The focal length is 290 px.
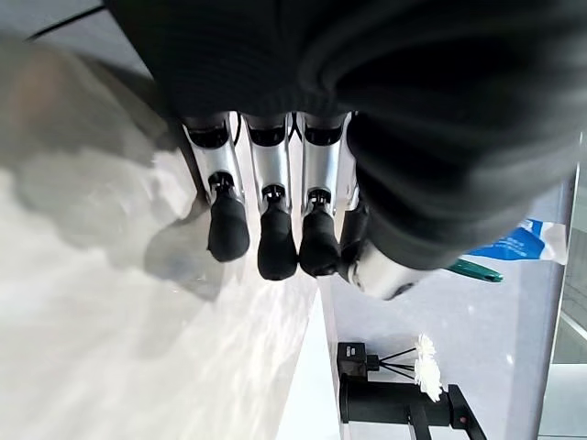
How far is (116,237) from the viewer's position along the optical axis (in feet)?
0.292

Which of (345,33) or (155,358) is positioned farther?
(155,358)

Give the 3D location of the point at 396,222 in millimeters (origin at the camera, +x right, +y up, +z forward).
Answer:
(23, 3, 68)

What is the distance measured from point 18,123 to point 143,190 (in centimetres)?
3.7

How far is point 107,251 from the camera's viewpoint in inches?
3.38

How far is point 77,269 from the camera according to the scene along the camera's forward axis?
0.253ft

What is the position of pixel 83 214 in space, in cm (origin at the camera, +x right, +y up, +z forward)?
(-6.0, 0.6, 7.9)

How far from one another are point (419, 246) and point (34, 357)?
0.094 metres

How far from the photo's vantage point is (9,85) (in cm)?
6.4

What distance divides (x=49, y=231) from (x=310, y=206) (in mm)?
98

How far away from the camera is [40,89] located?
71 millimetres

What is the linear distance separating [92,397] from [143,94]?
97 millimetres

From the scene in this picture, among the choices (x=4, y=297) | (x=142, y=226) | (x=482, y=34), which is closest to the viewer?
(x=482, y=34)

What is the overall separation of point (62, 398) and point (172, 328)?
4.1 centimetres

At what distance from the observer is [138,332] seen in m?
0.096

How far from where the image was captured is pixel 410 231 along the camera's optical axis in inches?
2.64

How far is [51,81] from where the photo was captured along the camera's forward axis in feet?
0.240

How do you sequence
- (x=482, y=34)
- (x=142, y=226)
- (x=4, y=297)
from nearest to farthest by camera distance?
(x=482, y=34) < (x=4, y=297) < (x=142, y=226)

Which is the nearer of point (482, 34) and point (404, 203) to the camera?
point (482, 34)

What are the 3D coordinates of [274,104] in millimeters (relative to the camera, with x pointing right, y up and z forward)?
(-7, 35, 75)

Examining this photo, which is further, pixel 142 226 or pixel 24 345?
pixel 142 226

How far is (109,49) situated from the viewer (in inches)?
3.52

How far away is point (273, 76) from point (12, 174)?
0.063 m
